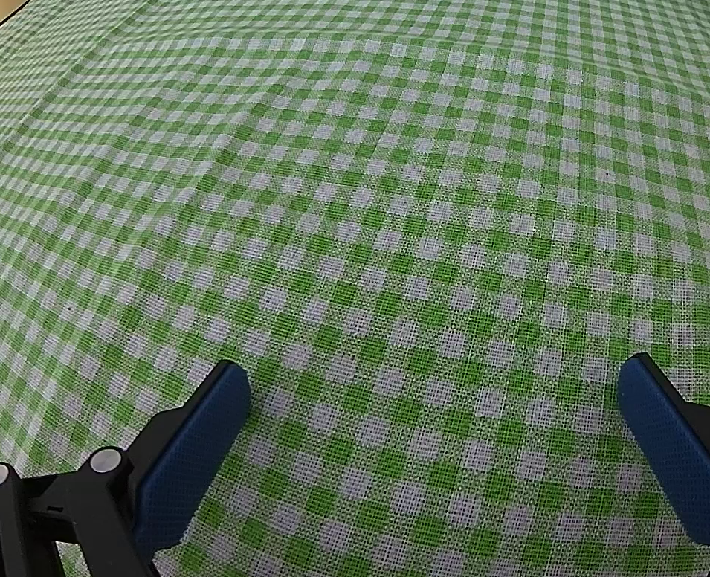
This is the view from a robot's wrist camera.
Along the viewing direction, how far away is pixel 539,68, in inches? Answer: 7.1 inches
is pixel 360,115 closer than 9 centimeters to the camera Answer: no
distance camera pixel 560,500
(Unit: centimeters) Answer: 9.9 centimeters
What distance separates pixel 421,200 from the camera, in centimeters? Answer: 15.1 centimeters
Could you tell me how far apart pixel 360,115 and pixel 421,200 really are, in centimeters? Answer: 5.2 centimeters
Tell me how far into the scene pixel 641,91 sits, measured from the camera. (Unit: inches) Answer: 6.5 inches
